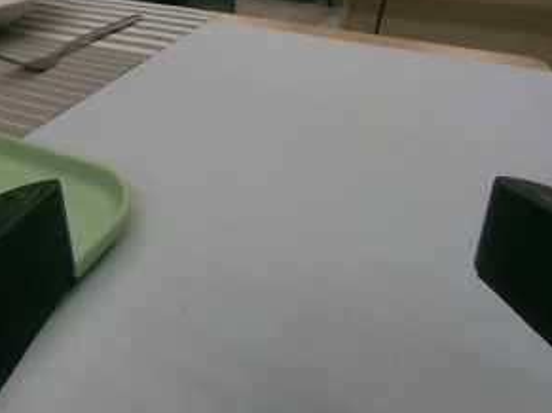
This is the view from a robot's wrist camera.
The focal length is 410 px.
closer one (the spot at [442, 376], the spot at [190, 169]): spot at [442, 376]
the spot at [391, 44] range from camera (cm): 45.3
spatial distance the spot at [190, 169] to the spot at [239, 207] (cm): 4.2
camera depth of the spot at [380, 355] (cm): 14.8
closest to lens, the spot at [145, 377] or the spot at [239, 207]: spot at [145, 377]
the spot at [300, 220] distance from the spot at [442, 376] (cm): 8.7
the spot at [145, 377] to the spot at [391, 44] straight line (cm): 42.9
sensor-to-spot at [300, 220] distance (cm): 19.9
